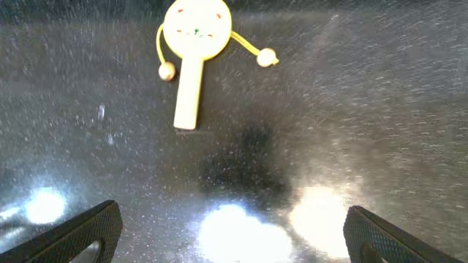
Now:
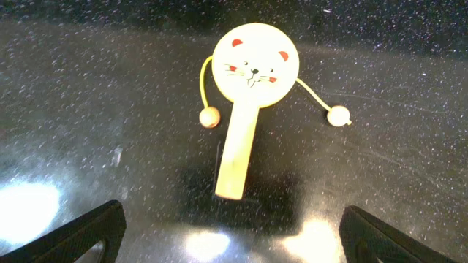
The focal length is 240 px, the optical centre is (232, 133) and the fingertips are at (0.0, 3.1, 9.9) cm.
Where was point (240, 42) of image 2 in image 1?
[183, 10]
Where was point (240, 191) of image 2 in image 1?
[192, 122]
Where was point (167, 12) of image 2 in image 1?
out of view
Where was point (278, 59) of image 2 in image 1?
[215, 19]
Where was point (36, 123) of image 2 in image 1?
[39, 93]
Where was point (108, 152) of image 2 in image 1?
[94, 109]
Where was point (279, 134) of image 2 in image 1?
[224, 78]
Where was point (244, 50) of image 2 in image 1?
[187, 16]
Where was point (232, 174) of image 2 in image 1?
[185, 110]
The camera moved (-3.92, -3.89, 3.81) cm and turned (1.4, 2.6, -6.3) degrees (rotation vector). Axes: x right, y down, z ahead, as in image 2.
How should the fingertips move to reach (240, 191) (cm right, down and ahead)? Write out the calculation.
Same point in image 1: (192, 122)
Lens distortion: small
Corrected for the turn = (192, 122) rotated by (-1.4, -2.6, 6.3) degrees = (182, 123)
Parallax in y = 123 - 191 = -68 px
Pixels from centre = 123 - 133 = -10 px
Depth = (focal length × move down - pixels from centre × move ahead) / parallax = (240 × (-3.89) - (-10) × 3.81) / (-68) = (-933.6 - (-38.1)) / (-68) = -895.5 / (-68) = 13.2 cm
Right of the camera = (x - centre x) × depth / focal length = (240 - 232) × 13.2 / 240 = 0.4 cm
Down from the camera = (y - centre y) × depth / focal length = (191 - 133) × 13.2 / 240 = 3.2 cm
From the fingertips = (right, down, depth) - fingertips = (0.4, 3.2, 13.2) - (0.0, 3.1, 9.9) = (0.4, 0.1, 3.3) cm
Is that point where the fingertips would close? no
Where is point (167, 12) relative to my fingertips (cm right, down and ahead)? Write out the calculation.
Same point in image 1: out of view, so can't triangulate
Depth ≈ 15.2 cm
Right of the camera = (x - centre x) × depth / focal length = (167 - 232) × 15.2 / 240 = -4.1 cm
Down from the camera = (y - centre y) × depth / focal length = (12 - 133) × 15.2 / 240 = -7.7 cm
From the fingertips = (right, down, depth) - fingertips = (-4.1, -7.7, 15.2) - (0.0, 3.1, 9.9) = (-4.1, -10.8, 5.3) cm
Is that point where the fingertips would close? no
